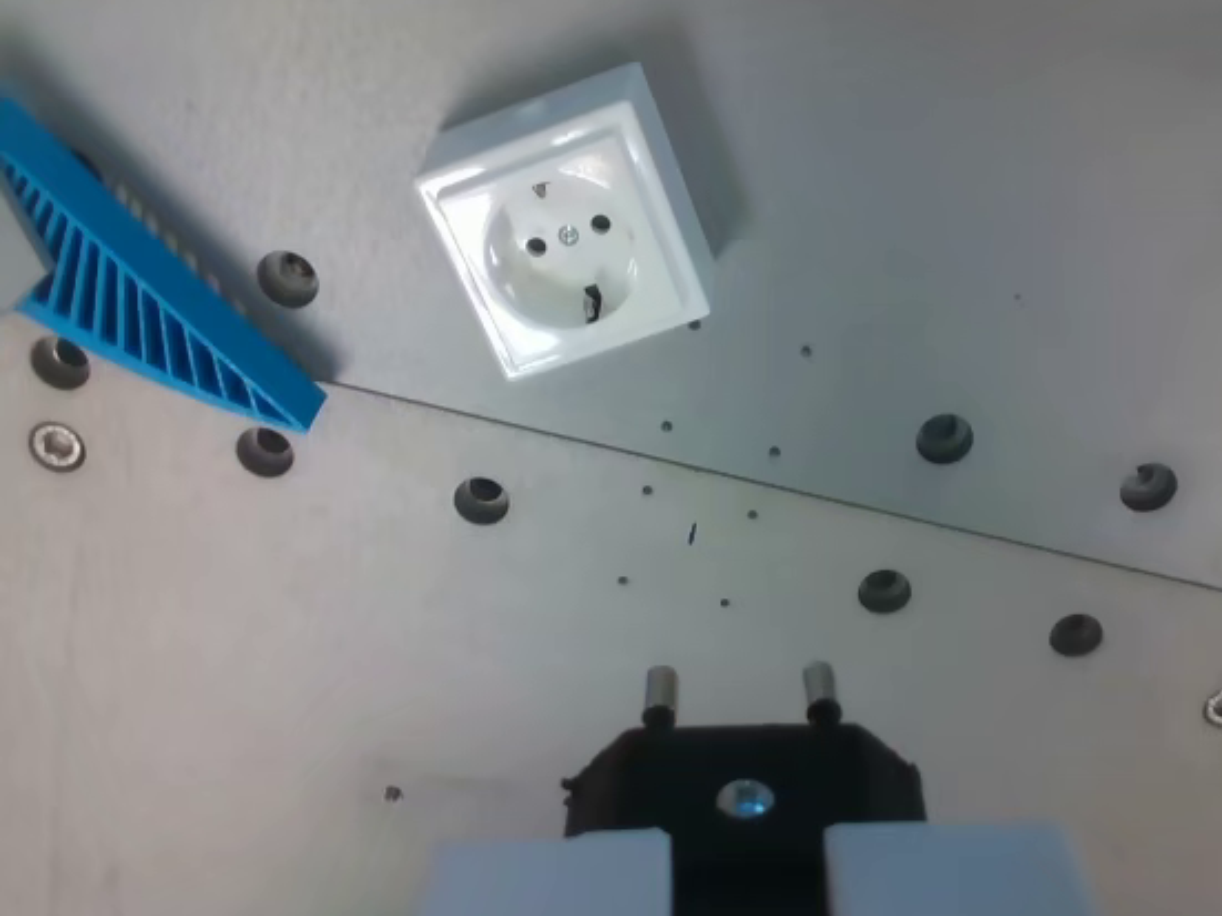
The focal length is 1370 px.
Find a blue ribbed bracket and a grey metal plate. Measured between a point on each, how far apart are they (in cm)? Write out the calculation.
Blue ribbed bracket: at (120, 298), depth ≈ 38.6 cm
Grey metal plate: at (238, 653), depth ≈ 47.9 cm
Gap across the image ≈ 10.9 cm
Depth gap = 47.9 - 38.6 = 9.3 cm
Straight-line distance = √(gap across the image² + depth gap²) = √(10.9² + 9.3²) = 14.3 cm
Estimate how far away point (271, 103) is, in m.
0.39
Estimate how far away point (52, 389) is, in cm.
43.3
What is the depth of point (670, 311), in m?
0.36
